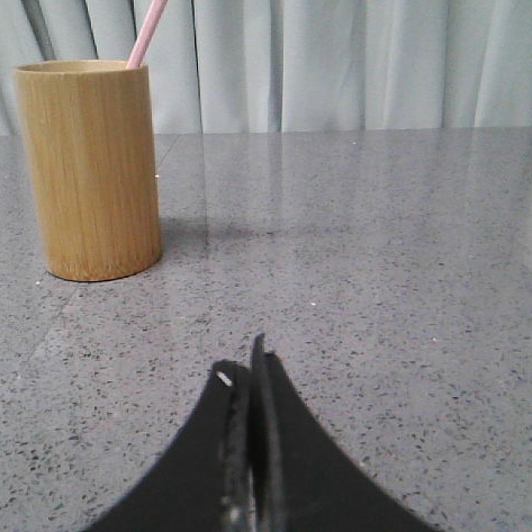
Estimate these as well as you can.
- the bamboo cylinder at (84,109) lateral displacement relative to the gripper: left 9.2 cm
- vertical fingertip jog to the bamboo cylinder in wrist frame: up 3.4 cm
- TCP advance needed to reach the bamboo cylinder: 22.8 cm
